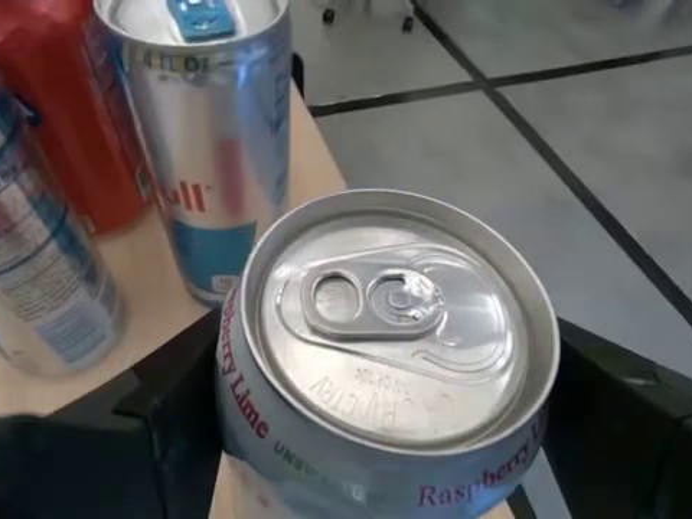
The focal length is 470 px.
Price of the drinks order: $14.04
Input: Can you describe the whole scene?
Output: Seen from above, a silver-topped can labelled Raspberry Lime sits between two black gripper fingers. Other cans, including a red one and a silver and blue one, stand on a light wooden surface to the left. Below is a grey floor crossed by dark lines, with some small casters at the top.
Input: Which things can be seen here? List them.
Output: Drink cans, black gripper fingers, a light wooden surface, a tiled floor
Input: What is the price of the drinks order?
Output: The drinks order costs $14.04.
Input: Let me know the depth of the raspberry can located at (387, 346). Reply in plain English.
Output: The scene depth at the raspberry can located at (387, 346) is 8.1 cm.
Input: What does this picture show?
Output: A black gripper is around a raspberry lime drink can, with other cans standing on a light wooden surface nearby.
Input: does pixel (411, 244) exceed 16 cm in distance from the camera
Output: No.
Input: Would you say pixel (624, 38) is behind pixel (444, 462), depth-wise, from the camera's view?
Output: Yes.
